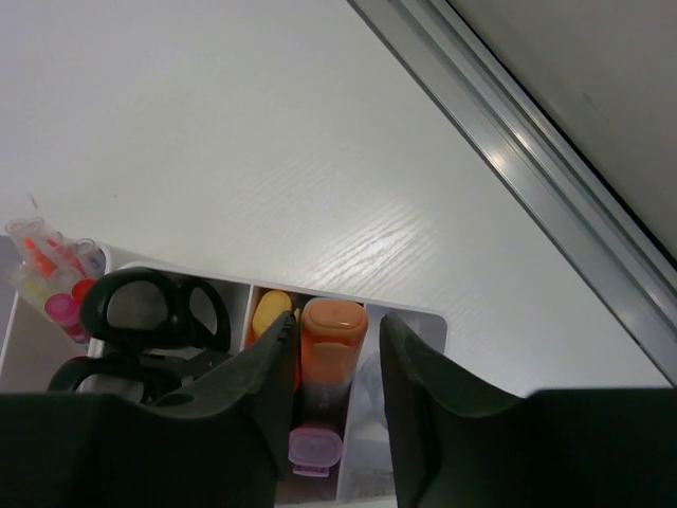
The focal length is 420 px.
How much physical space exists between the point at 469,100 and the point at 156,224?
0.805 feet

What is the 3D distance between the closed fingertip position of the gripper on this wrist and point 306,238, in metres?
0.15

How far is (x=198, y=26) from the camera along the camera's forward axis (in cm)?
30.5

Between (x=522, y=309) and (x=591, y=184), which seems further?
(x=591, y=184)

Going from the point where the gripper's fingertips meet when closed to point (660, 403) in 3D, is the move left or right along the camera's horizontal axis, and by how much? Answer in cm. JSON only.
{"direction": "right", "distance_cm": 2.8}

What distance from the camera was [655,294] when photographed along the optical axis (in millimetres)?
305

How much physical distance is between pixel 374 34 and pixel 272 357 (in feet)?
0.93

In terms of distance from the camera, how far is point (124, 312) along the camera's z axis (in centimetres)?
14.8

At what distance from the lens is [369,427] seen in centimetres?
26.5

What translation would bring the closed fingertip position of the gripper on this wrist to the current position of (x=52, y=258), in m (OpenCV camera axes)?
(-0.107, -0.023, 0.005)

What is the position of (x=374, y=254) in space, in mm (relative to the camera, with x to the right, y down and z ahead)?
(22, -2, 289)

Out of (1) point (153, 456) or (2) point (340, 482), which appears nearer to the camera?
(1) point (153, 456)

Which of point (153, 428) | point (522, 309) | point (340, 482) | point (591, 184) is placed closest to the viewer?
point (153, 428)

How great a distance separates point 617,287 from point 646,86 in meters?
0.14

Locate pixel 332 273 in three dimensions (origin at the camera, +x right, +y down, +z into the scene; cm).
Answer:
(-0.8, 1.2, 28.7)

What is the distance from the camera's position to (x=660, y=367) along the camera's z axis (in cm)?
28.9

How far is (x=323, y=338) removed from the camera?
0.13m

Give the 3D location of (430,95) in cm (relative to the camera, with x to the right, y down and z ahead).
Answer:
(6.4, -11.9, 30.7)

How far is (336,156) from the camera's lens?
29.6 cm

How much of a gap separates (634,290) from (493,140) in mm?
151

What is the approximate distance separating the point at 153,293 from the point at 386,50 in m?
0.24

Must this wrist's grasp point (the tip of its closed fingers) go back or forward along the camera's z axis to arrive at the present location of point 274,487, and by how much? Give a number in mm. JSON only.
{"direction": "back", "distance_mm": 55}

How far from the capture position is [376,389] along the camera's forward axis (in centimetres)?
26.5

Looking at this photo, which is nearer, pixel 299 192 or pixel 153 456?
pixel 153 456

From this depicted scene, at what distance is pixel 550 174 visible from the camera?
0.31 metres

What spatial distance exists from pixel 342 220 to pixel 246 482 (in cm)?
23.3

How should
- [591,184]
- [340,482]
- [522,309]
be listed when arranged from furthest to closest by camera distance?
[591,184] → [522,309] → [340,482]
